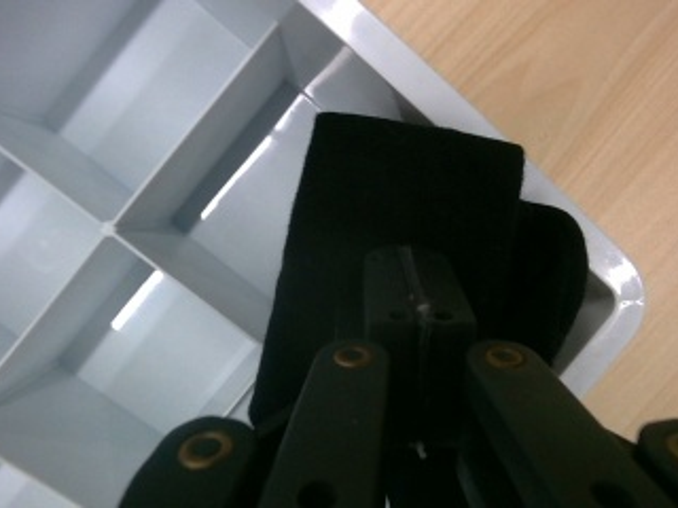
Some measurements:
### Tell me how far into the scene pixel (659, 64) sits, measured from the camera.
19.1 centimetres.

### Checking: how far is pixel (617, 316) from pixel (617, 396)?
12.0 centimetres.

### How far away from the viewer does pixel (83, 240) sit?
18.3 centimetres.

